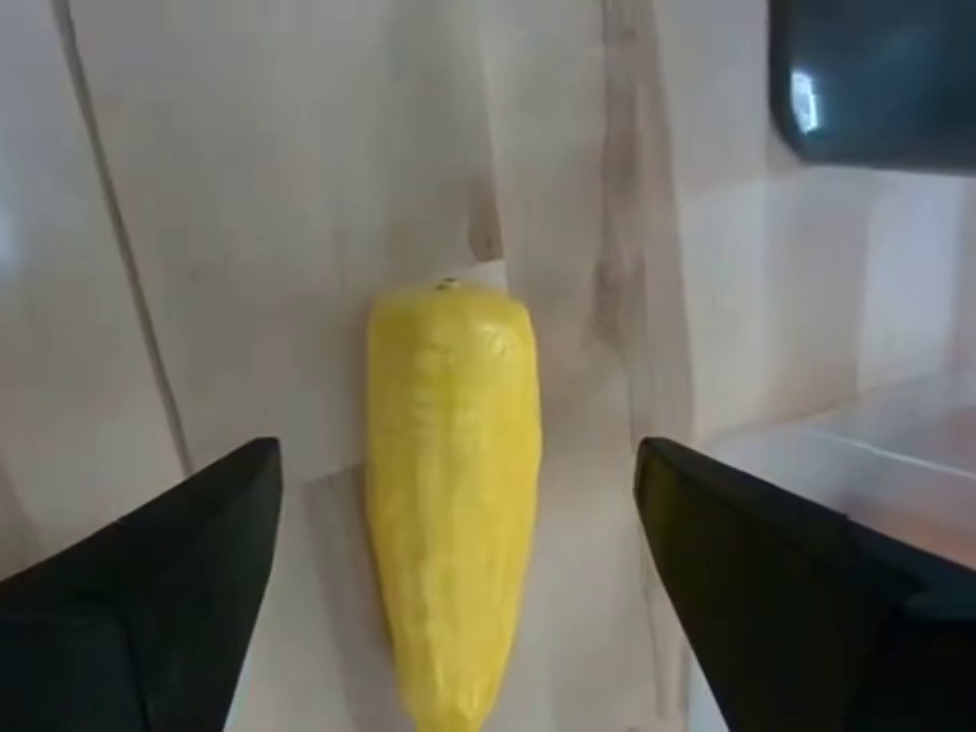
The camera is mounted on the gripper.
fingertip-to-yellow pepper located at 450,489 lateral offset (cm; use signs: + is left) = +0.3
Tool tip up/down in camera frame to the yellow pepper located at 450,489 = down
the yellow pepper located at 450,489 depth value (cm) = 14.1
